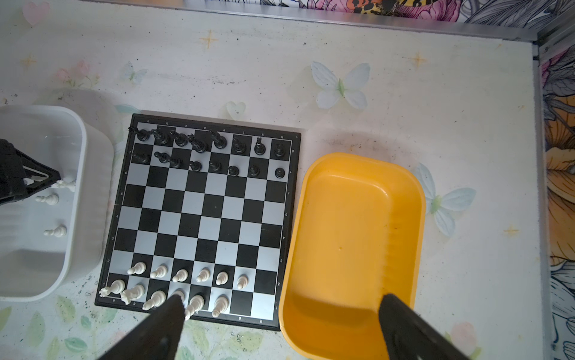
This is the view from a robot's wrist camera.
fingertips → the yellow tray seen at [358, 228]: 26 cm
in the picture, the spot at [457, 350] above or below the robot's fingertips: below
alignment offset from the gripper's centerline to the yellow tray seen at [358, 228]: 13 cm right, 11 cm down
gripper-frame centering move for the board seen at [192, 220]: 14 cm left, 9 cm down
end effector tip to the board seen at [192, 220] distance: 26 cm
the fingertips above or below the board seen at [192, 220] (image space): below
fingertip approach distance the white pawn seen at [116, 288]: 14 cm
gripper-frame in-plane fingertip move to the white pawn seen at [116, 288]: 24 cm left, 16 cm down
